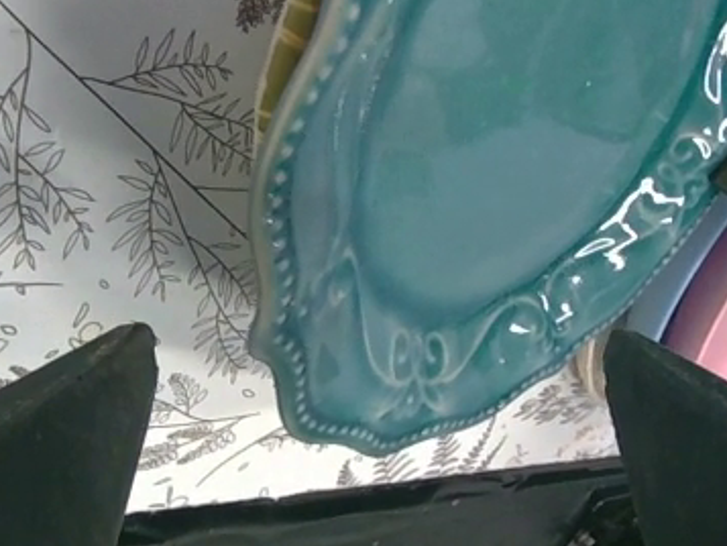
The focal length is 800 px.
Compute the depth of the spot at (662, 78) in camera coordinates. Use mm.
~225 mm
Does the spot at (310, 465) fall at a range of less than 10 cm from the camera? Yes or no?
no
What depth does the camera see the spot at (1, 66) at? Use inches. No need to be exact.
~6 in
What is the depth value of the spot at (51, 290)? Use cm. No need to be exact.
~18 cm
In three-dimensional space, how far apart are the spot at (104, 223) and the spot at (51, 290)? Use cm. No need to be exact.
~2 cm
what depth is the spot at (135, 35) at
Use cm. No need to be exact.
~16 cm
